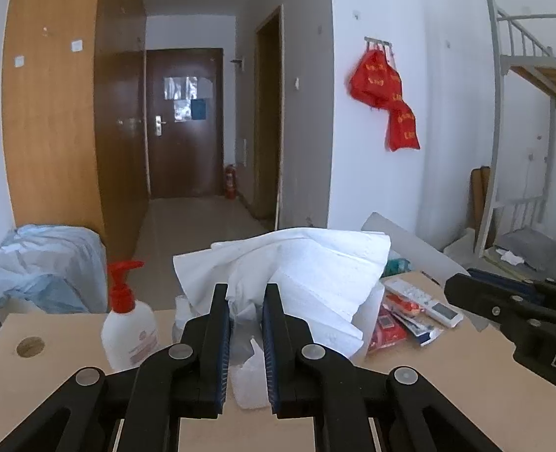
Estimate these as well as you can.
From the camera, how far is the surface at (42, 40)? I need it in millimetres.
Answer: about 987 mm
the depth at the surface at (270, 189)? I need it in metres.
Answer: about 3.03 m
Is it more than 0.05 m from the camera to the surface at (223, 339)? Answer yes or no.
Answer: yes
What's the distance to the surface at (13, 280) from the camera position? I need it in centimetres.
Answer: about 91 cm
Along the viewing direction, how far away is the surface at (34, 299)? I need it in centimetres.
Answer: about 95 cm
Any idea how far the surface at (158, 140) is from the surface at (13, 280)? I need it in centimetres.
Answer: about 307 cm
